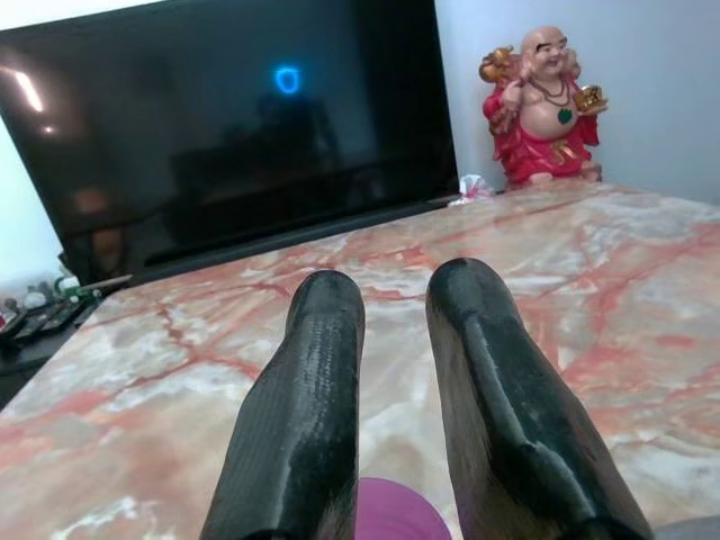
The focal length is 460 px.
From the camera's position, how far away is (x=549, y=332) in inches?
15.44

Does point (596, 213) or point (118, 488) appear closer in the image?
point (118, 488)

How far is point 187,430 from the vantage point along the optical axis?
371mm

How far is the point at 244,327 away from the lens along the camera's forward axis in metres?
0.532

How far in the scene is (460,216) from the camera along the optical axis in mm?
779

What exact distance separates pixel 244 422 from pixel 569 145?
133.0cm

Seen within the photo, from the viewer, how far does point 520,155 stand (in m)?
1.210

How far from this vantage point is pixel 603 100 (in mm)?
1165

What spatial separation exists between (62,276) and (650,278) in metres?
1.404

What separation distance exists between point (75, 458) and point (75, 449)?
0.55 inches

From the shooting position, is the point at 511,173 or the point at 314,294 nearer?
the point at 314,294

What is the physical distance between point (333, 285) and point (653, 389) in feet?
0.978

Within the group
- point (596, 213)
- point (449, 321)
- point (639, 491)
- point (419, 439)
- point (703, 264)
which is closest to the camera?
point (449, 321)

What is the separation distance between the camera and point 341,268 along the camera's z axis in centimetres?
65.9

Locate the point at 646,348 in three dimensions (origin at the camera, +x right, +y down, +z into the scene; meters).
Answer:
(0.217, 0.061, 0.345)

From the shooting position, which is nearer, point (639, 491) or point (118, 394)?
point (639, 491)

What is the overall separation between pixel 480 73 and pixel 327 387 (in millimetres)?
1323

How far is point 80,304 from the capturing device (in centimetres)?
119.7

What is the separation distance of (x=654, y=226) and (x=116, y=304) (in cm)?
78.4

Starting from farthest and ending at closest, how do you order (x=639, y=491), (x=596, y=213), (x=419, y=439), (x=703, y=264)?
(x=596, y=213) → (x=703, y=264) → (x=419, y=439) → (x=639, y=491)

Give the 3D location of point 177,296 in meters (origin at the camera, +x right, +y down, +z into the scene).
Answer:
(-0.285, 0.042, 0.698)

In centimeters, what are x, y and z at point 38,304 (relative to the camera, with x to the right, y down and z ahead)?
(-90.4, 9.9, 126.3)

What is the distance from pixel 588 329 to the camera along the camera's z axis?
38.5cm
